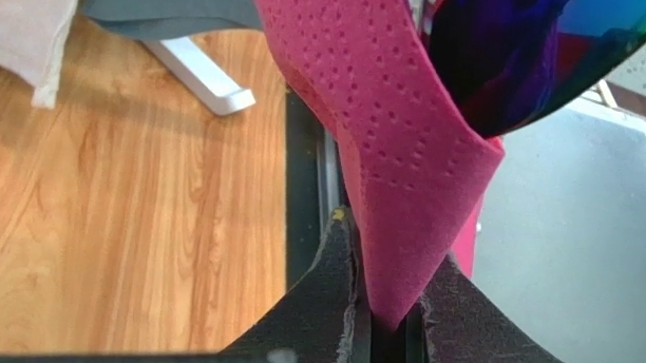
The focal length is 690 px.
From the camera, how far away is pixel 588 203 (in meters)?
0.768

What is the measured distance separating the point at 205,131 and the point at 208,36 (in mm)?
147

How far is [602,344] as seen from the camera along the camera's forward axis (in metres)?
0.613

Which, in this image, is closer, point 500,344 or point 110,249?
point 500,344

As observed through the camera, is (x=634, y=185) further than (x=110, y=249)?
Yes

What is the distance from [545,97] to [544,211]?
2.232 ft

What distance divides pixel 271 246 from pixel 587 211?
395 millimetres

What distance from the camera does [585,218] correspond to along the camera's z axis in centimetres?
74.5

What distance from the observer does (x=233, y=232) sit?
1.808 feet

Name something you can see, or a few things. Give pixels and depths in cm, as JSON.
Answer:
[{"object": "napkin", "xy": [368, 72], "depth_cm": 8.2}]

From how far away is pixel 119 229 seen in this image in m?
0.515

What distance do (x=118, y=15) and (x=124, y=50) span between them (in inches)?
4.75

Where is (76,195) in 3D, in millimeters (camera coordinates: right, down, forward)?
(-178, 10, 521)

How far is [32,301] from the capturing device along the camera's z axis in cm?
45.4

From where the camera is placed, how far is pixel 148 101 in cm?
61.7

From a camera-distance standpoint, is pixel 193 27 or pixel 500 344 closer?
pixel 500 344

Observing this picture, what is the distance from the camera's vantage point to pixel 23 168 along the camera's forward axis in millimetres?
520

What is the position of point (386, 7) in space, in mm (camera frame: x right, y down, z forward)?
(8, -20, 79)
